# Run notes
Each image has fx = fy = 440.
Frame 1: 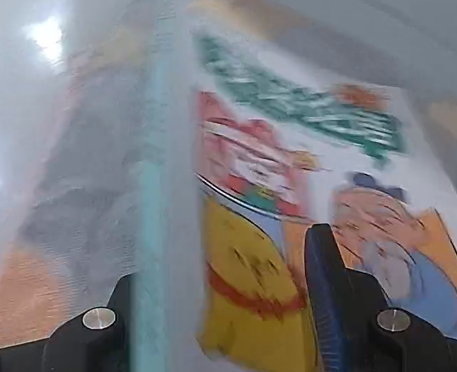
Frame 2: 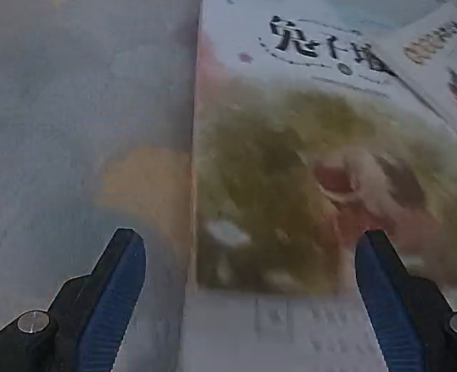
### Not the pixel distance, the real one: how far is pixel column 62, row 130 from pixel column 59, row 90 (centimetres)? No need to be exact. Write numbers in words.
Two centimetres.

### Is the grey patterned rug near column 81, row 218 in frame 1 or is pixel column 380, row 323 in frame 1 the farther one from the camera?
The grey patterned rug near column 81, row 218 in frame 1.

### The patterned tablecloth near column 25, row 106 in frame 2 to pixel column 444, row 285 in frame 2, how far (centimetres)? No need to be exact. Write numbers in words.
Twenty centimetres.

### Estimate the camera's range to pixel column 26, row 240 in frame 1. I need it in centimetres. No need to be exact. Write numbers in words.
Fourteen centimetres.

